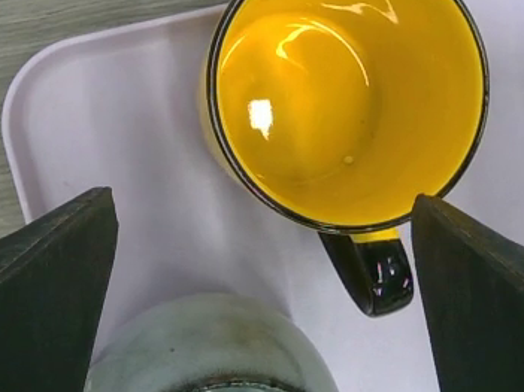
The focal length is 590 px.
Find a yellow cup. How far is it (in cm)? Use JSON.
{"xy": [345, 84], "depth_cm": 25.2}
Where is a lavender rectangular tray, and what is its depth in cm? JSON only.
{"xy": [99, 112], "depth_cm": 24.0}
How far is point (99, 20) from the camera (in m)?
0.24
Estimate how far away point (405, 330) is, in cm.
26.8
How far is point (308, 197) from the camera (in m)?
0.22
